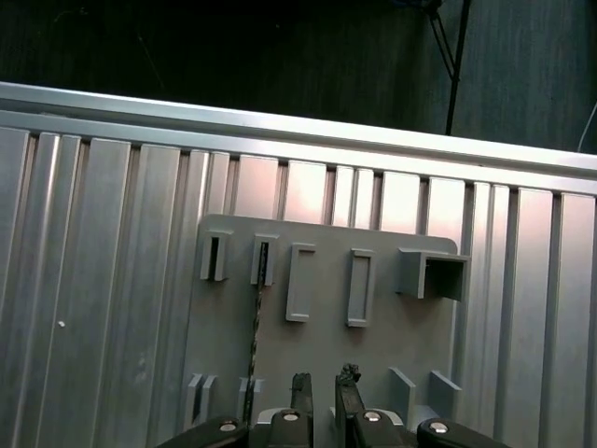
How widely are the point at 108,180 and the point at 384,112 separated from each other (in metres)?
1.024

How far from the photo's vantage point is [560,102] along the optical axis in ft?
4.014

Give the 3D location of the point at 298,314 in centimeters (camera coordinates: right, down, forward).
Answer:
(0.1, 6.4, 28.0)

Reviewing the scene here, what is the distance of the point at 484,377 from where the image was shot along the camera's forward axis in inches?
11.93

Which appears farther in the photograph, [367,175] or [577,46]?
[577,46]

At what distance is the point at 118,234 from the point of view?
289mm

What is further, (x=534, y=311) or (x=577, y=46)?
(x=577, y=46)

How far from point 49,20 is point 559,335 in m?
1.454

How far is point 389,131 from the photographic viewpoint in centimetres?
31.0

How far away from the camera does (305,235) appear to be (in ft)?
0.961

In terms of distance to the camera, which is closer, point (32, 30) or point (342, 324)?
point (342, 324)

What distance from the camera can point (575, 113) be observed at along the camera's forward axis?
1.226 metres

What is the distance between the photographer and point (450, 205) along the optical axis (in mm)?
310

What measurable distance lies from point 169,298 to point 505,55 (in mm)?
1375

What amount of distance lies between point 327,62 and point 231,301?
1061 mm

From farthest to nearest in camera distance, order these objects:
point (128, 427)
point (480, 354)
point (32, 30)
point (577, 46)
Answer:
1. point (577, 46)
2. point (32, 30)
3. point (480, 354)
4. point (128, 427)

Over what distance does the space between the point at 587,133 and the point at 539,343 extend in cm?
126.7

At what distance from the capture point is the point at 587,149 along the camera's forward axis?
1.221m

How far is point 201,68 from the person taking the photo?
44.43 inches

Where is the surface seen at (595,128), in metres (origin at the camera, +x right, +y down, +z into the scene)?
(1.004, -0.339, 1.230)

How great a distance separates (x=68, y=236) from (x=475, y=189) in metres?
0.334

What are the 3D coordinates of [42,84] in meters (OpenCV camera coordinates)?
(-0.765, -0.434, 1.097)

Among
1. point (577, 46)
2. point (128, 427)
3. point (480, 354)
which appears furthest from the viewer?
point (577, 46)
